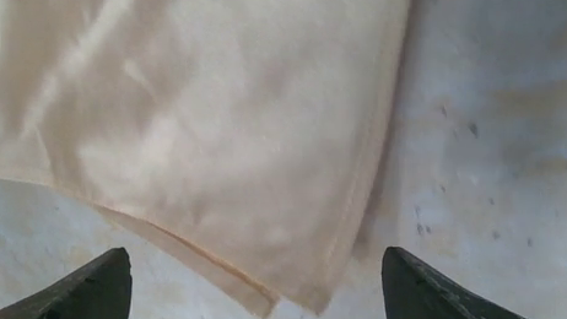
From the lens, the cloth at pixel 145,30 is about 0.206 meters away.
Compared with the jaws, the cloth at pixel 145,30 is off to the left.
